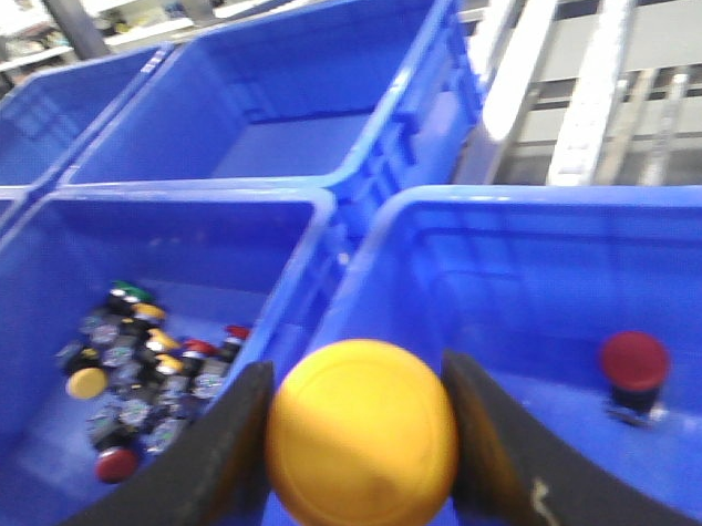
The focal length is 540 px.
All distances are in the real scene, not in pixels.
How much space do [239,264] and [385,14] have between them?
34.7 centimetres

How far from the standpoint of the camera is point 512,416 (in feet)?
0.286

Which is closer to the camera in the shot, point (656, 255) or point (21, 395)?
point (656, 255)

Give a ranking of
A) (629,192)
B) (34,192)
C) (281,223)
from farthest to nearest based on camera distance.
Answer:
(34,192) → (281,223) → (629,192)

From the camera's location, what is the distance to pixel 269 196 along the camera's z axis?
17.98 inches

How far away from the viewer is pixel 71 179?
0.659m

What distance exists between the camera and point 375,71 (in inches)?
28.34

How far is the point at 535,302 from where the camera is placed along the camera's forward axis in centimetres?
42.1

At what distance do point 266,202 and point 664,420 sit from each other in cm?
33.6

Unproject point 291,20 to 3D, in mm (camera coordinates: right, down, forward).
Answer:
(-78, -319, 713)

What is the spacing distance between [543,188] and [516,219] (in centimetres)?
2.6

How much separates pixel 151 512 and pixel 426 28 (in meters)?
0.549

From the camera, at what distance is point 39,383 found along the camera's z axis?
64.6 centimetres

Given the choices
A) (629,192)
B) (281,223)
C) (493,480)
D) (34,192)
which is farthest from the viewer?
(34,192)

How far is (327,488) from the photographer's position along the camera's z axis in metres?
0.096

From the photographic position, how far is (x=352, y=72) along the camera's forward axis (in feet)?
2.421

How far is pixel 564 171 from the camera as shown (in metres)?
0.575

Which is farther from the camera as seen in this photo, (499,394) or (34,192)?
(34,192)

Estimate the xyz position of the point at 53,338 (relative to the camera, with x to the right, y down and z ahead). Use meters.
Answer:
(-0.354, 0.089, 0.655)

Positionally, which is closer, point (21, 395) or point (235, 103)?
point (21, 395)

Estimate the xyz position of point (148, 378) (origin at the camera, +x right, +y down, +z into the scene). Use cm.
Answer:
(-21.3, 12.1, 58.0)

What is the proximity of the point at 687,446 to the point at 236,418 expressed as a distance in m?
0.380

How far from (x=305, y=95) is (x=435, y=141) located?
12.06 inches
